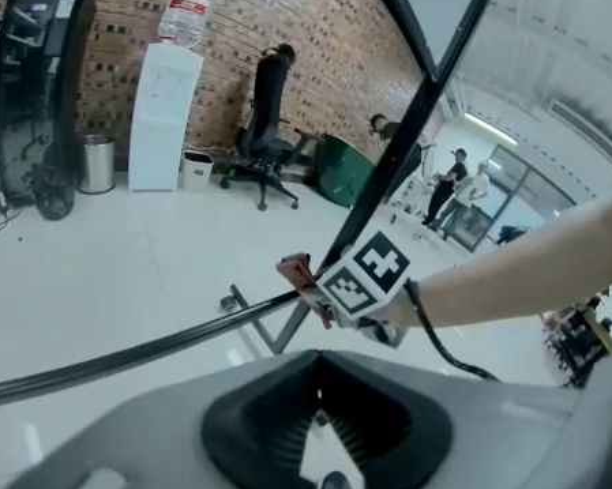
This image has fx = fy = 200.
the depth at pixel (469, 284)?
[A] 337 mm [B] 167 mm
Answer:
[B]
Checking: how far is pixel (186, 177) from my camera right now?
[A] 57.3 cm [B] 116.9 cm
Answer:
[B]
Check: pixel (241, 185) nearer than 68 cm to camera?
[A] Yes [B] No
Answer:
[B]
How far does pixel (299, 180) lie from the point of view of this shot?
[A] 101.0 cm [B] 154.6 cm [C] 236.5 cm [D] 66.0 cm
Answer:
[C]
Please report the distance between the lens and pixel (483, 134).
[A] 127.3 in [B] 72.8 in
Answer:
[A]
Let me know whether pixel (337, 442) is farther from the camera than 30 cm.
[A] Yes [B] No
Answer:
[A]
